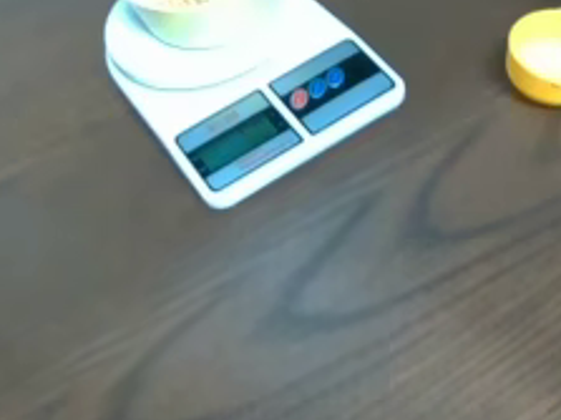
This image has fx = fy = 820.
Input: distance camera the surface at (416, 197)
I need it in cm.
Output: 49.9
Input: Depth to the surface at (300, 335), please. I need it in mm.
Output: 455
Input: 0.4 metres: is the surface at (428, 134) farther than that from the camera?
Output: yes
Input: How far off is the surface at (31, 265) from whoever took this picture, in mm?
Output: 521
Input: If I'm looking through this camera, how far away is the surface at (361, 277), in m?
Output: 0.470
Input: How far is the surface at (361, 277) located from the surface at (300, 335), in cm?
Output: 4.9
